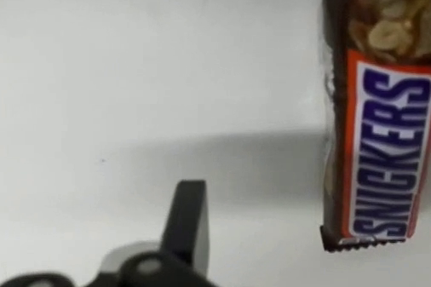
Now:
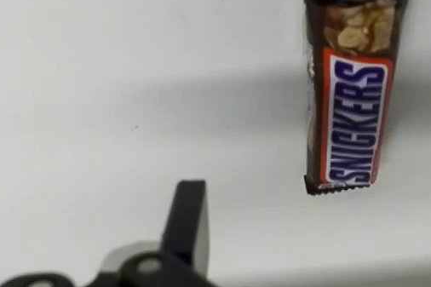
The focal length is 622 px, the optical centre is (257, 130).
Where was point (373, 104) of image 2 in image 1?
[415, 131]
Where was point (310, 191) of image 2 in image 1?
[328, 247]
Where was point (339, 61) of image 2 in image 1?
[370, 70]
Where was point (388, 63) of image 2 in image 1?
out of view
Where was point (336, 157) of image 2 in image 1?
[362, 203]
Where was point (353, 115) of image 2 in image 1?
[387, 146]
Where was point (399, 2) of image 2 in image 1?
out of view
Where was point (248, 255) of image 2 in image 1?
out of view
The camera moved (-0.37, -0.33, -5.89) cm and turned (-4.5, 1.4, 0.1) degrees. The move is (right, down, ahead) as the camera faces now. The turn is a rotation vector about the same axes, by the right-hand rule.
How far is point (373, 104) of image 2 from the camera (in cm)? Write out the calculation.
In image 1: (415, 131)
Lens distortion: small
Without the rotation = (415, 131) rotated by (4.5, -1.4, -0.1) degrees = (399, 82)
Shift in x = 399 − 373 = 26 px
Pixels from centre = 399 − 257 = 142 px
Depth = (focal length × move right − pixels from centre × move ahead) ÷ shift = (622 × (-0.37) − 142 × (-5.89)) ÷ 26 = (-230.14 − (-836.38)) ÷ 26 = 606.24 ÷ 26 = 23.3 cm
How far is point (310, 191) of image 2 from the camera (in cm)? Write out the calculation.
In image 1: (328, 247)
Lens distortion: small
Without the rotation = (328, 247) rotated by (4.5, -1.4, -0.1) degrees = (312, 197)
Shift in y = 197 − 191 = 6 px, too small to triangulate
Depth by eye ≈ 27.8 cm
